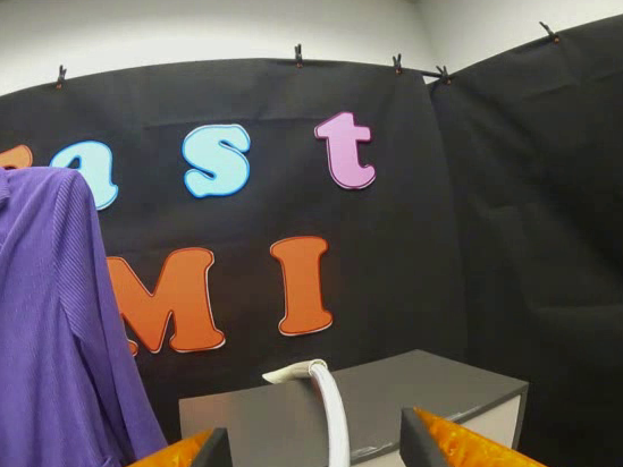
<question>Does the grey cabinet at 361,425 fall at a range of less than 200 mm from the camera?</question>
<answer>no</answer>
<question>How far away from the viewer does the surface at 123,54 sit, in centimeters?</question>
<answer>~111.8 cm</answer>
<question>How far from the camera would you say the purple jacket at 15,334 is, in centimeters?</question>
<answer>~28.6 cm</answer>
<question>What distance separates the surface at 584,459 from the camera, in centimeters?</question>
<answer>~74.7 cm</answer>
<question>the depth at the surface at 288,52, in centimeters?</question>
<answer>~136.0 cm</answer>
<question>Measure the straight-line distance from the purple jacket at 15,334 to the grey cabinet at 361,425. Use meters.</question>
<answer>~0.457 m</answer>
